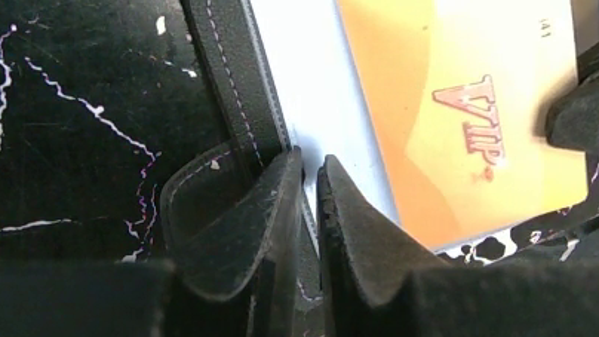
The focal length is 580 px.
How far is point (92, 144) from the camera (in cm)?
12.6
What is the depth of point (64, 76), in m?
0.117
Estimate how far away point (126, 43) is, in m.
0.121
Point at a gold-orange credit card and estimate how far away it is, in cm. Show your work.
Location: (461, 36)
Edge pixels: (371, 116), (574, 57)
Size in the image = sqrt((574 - 371)^2 + (116 - 57)^2) = 211 px
True size: about 5.3 cm
Depth = focal length * true size / size in the image = 580 * 5.3 / 211 = 14.6 cm
